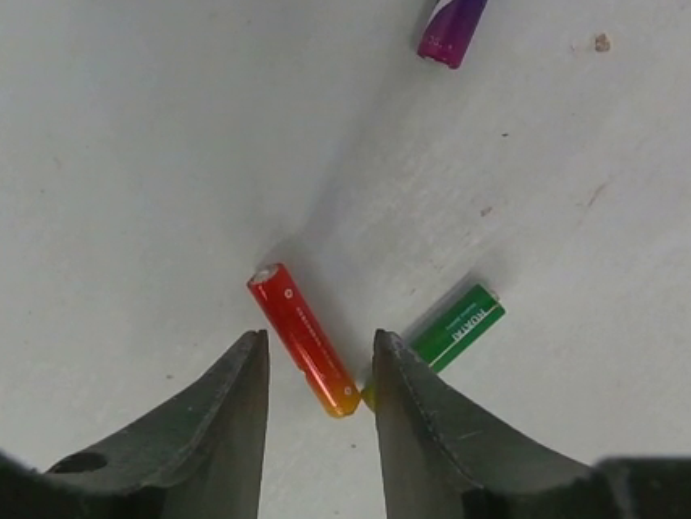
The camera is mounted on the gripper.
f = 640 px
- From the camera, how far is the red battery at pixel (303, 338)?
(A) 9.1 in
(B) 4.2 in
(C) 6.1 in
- C
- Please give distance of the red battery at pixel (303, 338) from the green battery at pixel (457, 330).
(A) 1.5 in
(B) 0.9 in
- A
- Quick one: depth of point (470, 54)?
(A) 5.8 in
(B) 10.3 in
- A
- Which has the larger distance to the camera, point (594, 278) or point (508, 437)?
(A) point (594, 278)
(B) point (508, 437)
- A
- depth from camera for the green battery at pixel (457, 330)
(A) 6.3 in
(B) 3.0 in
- A
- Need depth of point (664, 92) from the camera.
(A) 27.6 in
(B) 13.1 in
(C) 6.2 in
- C
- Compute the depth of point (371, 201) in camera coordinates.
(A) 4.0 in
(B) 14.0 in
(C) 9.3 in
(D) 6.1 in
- D
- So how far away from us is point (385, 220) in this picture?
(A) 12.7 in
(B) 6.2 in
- B
